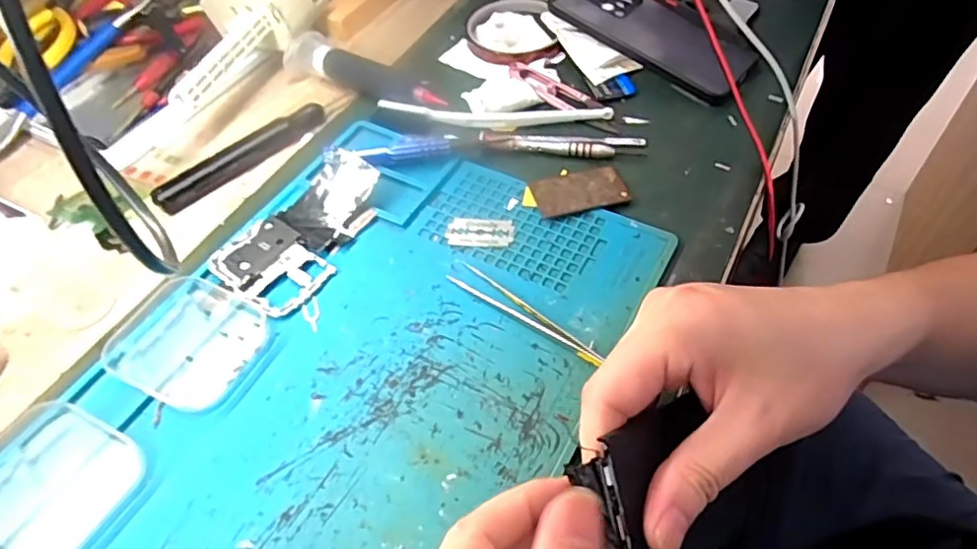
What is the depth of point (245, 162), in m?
0.411
